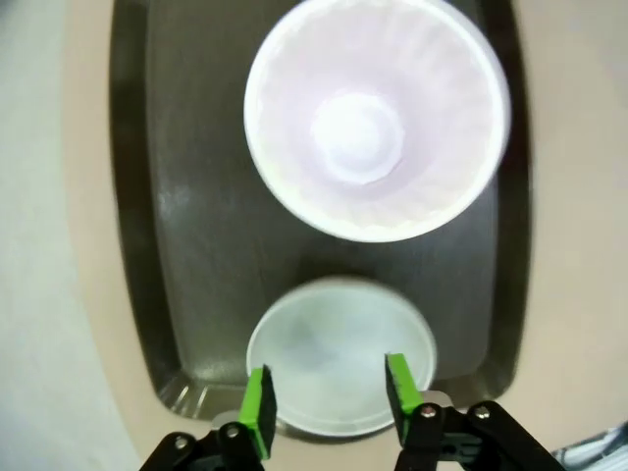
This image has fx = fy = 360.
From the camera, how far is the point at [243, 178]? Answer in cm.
23.8 centimeters
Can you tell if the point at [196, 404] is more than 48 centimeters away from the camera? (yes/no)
no
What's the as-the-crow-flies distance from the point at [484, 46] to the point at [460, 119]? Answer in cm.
11.9 centimeters
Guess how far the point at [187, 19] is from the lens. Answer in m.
0.215 meters
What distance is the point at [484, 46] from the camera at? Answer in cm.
20.6 centimeters
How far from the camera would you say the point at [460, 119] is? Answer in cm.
14.2 centimeters
